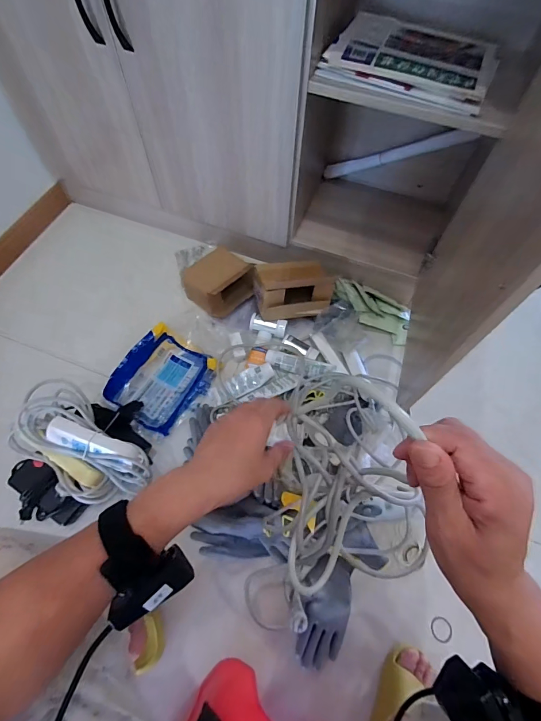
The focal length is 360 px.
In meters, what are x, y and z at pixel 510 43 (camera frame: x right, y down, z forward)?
(0.490, -0.647, 0.734)

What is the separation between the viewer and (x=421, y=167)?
3.203 feet

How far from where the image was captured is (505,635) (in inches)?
8.43

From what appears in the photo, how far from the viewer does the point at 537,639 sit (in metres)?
0.21

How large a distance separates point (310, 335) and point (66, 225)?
874 millimetres

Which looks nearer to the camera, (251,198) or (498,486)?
(498,486)

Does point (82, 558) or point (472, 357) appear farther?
point (472, 357)

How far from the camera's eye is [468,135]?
2.834 ft

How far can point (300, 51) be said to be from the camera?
0.60 m

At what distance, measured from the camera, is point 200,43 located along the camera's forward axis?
0.65 m

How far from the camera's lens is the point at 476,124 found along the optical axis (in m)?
0.62

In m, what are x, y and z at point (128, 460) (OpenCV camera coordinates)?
(-0.269, 0.189, 0.682)

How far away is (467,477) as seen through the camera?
0.673ft

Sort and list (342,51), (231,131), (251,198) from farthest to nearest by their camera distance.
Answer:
(251,198) → (231,131) → (342,51)

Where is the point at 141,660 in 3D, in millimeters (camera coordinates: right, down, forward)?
(-220, 512, 614)

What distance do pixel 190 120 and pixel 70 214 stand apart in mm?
638

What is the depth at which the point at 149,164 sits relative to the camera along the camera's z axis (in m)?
0.93

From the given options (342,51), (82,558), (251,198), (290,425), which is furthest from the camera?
(251,198)

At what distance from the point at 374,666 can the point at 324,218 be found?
116.7cm

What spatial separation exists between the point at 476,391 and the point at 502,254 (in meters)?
0.52

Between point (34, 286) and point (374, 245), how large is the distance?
0.97 metres

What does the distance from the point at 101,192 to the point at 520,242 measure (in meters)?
1.17

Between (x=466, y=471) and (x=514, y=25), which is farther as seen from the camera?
(x=514, y=25)
